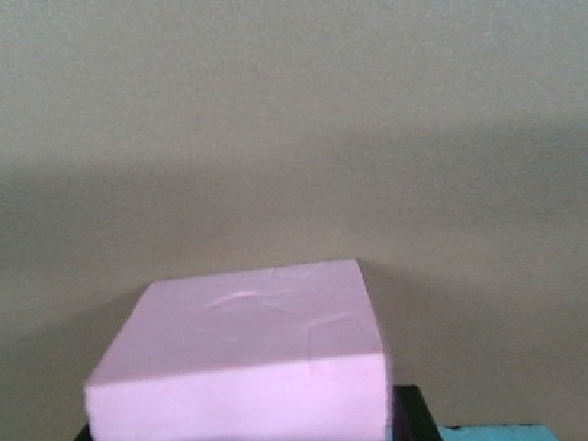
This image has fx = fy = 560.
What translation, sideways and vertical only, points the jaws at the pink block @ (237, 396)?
left by 0.004 m and up by 0.023 m
